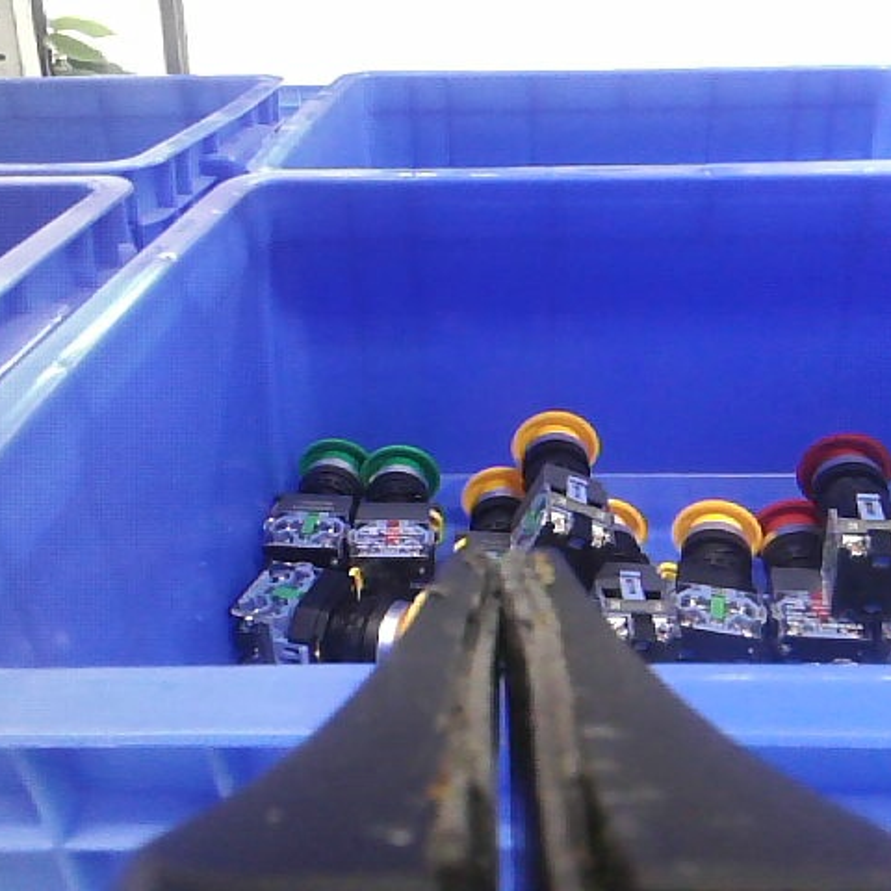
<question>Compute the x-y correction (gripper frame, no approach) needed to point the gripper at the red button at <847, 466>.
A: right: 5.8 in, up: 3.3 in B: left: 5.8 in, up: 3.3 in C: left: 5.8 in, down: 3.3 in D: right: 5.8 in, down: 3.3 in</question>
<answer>D</answer>
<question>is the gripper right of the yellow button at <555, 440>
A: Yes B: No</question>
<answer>B</answer>
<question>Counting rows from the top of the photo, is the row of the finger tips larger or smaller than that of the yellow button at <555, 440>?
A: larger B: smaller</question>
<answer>A</answer>
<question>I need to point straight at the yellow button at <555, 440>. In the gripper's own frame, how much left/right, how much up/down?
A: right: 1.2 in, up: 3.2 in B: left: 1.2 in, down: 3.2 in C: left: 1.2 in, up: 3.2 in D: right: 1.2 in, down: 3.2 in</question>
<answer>D</answer>
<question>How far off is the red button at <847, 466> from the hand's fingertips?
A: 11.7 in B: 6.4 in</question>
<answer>A</answer>
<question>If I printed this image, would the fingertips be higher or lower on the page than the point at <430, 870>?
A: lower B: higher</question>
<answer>B</answer>
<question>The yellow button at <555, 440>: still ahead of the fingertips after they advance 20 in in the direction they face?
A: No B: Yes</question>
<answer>A</answer>
